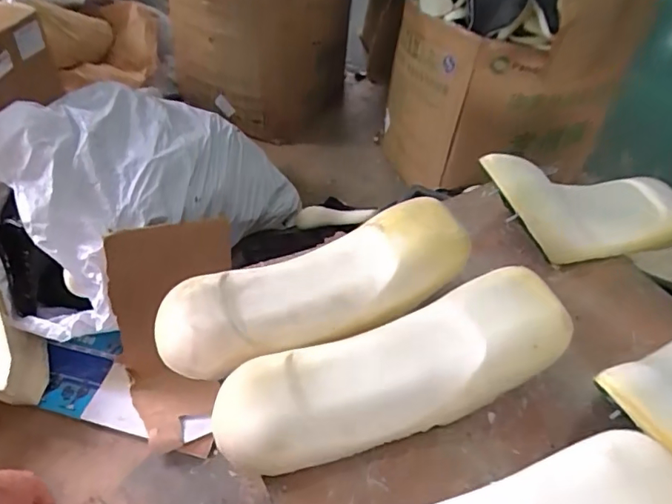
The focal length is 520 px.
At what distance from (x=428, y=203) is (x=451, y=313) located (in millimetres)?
187

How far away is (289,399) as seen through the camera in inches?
26.17

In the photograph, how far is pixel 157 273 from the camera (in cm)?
124.8

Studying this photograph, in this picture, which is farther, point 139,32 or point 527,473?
point 139,32

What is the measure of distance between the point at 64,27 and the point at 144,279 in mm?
1223

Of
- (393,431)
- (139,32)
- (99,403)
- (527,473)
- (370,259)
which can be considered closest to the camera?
(527,473)

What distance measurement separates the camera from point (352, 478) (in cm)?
72.1

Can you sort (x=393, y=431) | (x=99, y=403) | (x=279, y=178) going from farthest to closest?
(x=279, y=178) > (x=99, y=403) > (x=393, y=431)

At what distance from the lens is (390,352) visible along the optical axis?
2.460ft

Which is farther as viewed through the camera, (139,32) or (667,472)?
(139,32)

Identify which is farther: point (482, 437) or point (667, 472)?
point (482, 437)

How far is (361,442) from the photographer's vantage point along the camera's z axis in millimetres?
710

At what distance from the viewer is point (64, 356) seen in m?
1.316

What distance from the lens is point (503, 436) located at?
0.781 m

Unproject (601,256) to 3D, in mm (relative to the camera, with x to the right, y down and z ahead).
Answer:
(501, 9, 1020)

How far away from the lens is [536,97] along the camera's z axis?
1377mm

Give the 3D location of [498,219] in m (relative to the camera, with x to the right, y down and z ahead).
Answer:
(0.321, -0.065, 1.051)

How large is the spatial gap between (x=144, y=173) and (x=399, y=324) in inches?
32.62

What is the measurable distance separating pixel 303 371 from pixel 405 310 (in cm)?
18.4

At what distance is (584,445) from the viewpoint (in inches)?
25.26

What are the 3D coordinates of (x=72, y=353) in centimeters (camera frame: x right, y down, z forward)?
(-69.4, 26.7, 132.0)

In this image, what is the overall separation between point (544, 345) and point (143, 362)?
3.087 ft

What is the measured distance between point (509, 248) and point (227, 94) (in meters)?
1.399
